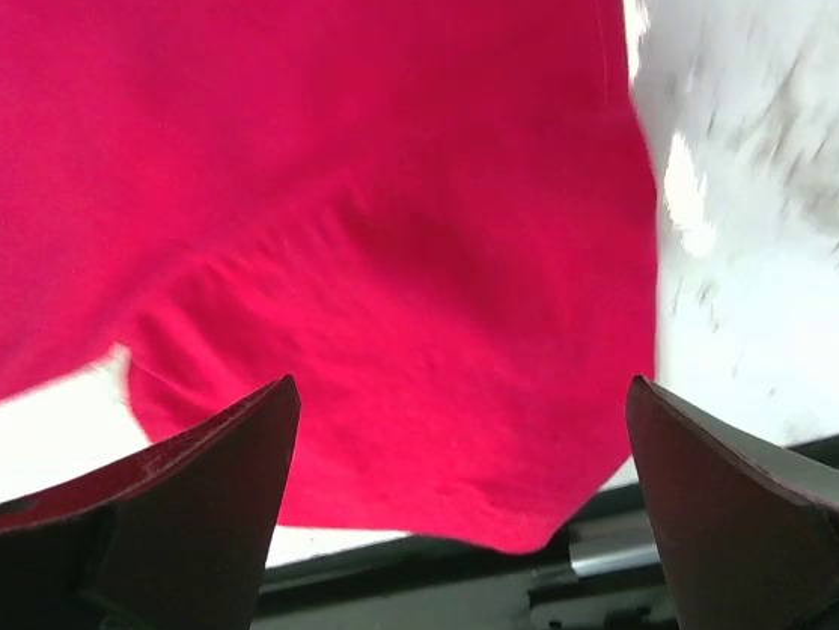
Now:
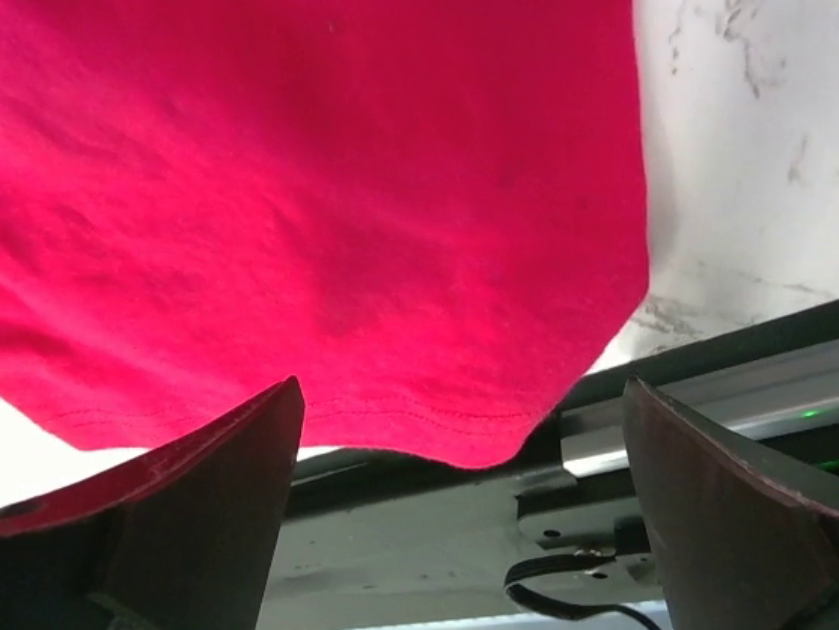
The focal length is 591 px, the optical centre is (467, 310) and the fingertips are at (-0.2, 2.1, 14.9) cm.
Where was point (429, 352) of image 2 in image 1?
[498, 461]
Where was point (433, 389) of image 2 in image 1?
[494, 488]
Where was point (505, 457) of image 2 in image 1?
[538, 545]
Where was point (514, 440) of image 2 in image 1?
[547, 532]
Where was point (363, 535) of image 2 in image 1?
[389, 625]
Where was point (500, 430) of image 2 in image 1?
[540, 522]
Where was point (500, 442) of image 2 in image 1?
[538, 532]
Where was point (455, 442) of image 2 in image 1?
[504, 531]
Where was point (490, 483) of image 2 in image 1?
[510, 577]
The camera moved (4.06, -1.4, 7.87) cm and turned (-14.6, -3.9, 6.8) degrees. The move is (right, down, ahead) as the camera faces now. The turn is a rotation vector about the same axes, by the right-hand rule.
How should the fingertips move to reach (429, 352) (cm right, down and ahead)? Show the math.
In image 1: (498, 461)
Lens distortion: small
With the camera's turn undone = (498, 461) rotated by (14.6, 3.9, -6.8) degrees = (546, 301)
Disparity in x = 546 - 429 = 117 px
Pixels from centre = 546 - 467 = 79 px
Depth = (focal length × move right - pixels from centre × move ahead) / disparity = (591 × 4.06 - 79 × 7.87) / 117 = (2399.46 - 621.73) / 117 = 1777.73 / 117 = 15.2 cm
Right of the camera = (x - centre x) × depth / focal length = (429 - 467) × 15.2 / 591 = -1.0 cm
Down from the camera = (y - centre y) × depth / focal length = (352 - 310) × 15.2 / 591 = 1.1 cm
Offset = (right, down, depth) - fingertips = (-1.0, 1.1, 15.2) - (-0.2, 2.1, 14.9) = (-0.8, -1.0, 0.3) cm
Between the fingers? maybe
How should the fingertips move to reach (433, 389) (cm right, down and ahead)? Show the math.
In image 1: (494, 488)
Lens distortion: small
With the camera's turn undone = (494, 488) rotated by (14.6, 3.9, -6.8) degrees = (544, 327)
Disparity in x = 544 - 433 = 111 px
Pixels from centre = 544 - 467 = 77 px
Depth = (focal length × move right - pixels from centre × move ahead) / disparity = (591 × 4.06 - 77 × 7.87) / 111 = (2399.46 - 605.99) / 111 = 1793.47 / 111 = 16.2 cm
Right of the camera = (x - centre x) × depth / focal length = (433 - 467) × 16.2 / 591 = -0.9 cm
Down from the camera = (y - centre y) × depth / focal length = (389 - 310) × 16.2 / 591 = 2.2 cm
Offset = (right, down, depth) - fingertips = (-0.9, 2.2, 16.2) - (-0.2, 2.1, 14.9) = (-0.7, 0.1, 1.3) cm
Between the fingers? maybe
